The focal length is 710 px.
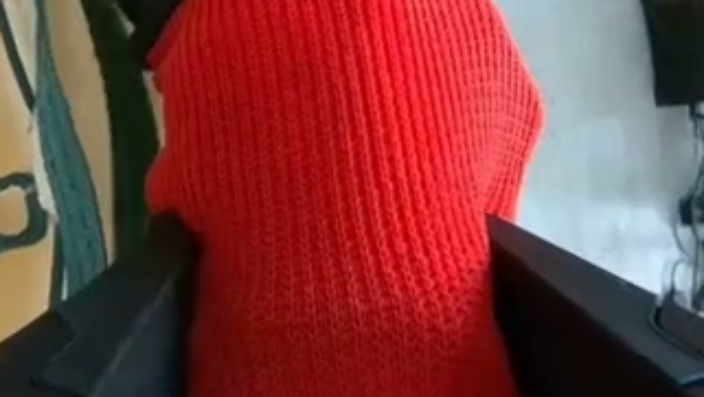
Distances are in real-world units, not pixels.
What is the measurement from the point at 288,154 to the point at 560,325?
37 millimetres

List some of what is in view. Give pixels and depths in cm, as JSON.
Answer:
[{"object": "red-and-black glove", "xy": [327, 159], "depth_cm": 8.9}]

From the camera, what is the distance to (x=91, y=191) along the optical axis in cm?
11.6

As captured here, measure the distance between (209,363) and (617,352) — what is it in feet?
0.150

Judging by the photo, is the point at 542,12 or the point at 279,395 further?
the point at 542,12

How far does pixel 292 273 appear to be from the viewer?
0.286 feet

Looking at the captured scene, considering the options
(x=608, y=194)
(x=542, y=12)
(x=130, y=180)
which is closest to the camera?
(x=130, y=180)

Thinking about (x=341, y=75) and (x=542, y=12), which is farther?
(x=542, y=12)

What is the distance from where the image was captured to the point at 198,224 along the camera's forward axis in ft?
0.306

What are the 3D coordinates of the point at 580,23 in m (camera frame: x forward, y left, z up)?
(2.418, -0.754, 0.588)

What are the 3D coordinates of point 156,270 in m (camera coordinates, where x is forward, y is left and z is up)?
(0.084, 0.023, -0.009)

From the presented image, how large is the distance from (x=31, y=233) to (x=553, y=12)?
7.735 feet

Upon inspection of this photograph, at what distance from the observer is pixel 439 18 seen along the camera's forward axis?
3.86 inches

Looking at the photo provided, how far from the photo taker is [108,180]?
115 millimetres

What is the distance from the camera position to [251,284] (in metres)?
0.088

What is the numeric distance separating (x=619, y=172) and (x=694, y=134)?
0.664 meters

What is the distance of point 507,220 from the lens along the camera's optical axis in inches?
4.14

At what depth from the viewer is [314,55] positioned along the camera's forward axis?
0.090 metres
